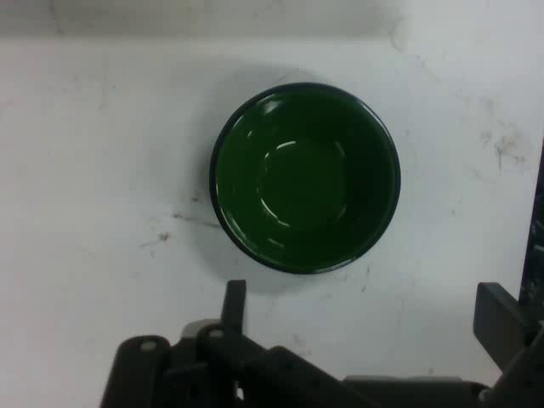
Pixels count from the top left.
**How far does the camera sit from point (347, 237)?
A. 45.2 cm B. 90.6 cm**
A. 45.2 cm

**Need the farther of point (243, 108) and point (529, 207) from the camera.
A. point (529, 207) B. point (243, 108)**
A. point (529, 207)

**Camera-to-bowl seen at (306, 176) range?
A. 47.3 cm B. 174.0 cm C. 90.7 cm**
A. 47.3 cm

**What depth does the camera see point (42, 225) at?
A. 16.6 cm B. 28.1 cm C. 47.6 cm D. 9.8 cm**
C. 47.6 cm

**I need the actual distance from the bowl seen at (306, 176) to point (375, 214), not the on-screen one.
A. 10.5 cm B. 7.3 cm**
B. 7.3 cm

**What distance is point (375, 214) from the camera at?
A. 44.3 cm B. 96.1 cm**
A. 44.3 cm

**Tell me how far it is between point (347, 237) and point (42, 225).
A. 49.8 cm B. 27.8 cm C. 15.5 cm D. 8.6 cm**
B. 27.8 cm

**how far point (525, 23) from point (243, 108)
A. 14.5 cm B. 3.7 cm C. 28.7 cm D. 7.3 cm**
C. 28.7 cm

